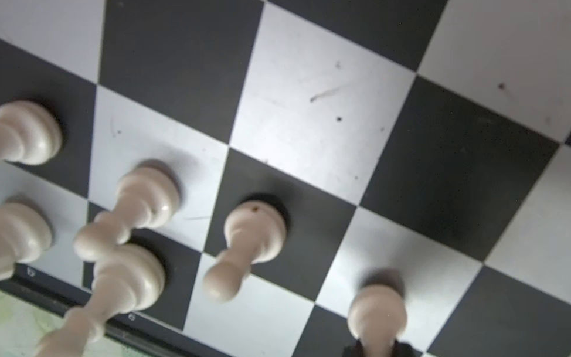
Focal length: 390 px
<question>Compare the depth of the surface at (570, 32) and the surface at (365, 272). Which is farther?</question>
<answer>The surface at (365, 272)</answer>
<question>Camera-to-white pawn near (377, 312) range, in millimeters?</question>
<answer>105 millimetres</answer>
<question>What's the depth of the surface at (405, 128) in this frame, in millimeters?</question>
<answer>87 millimetres</answer>
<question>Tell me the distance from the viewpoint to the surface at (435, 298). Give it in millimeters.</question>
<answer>106 millimetres</answer>
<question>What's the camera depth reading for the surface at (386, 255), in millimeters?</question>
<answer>105 millimetres</answer>
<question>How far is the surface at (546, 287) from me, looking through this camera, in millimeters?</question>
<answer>92 millimetres</answer>
